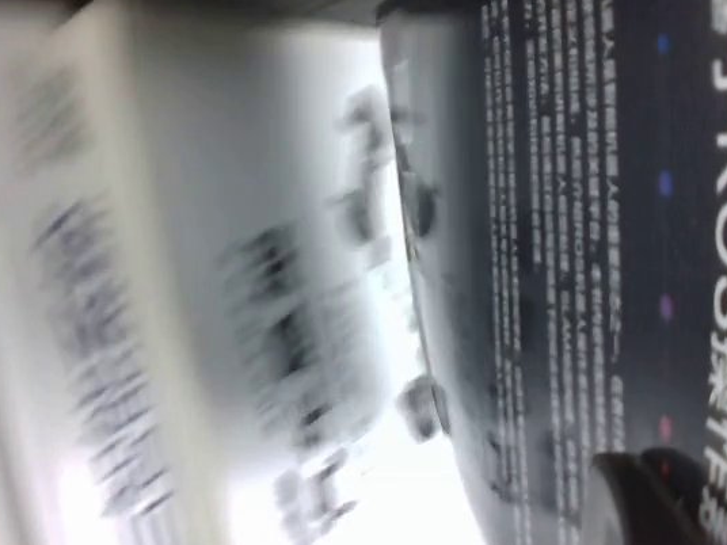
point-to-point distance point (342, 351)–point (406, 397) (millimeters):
48
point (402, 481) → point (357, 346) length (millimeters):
58
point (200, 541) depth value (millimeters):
226
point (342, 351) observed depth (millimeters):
288
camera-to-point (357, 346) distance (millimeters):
297
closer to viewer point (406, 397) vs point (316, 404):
point (316, 404)
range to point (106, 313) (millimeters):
213
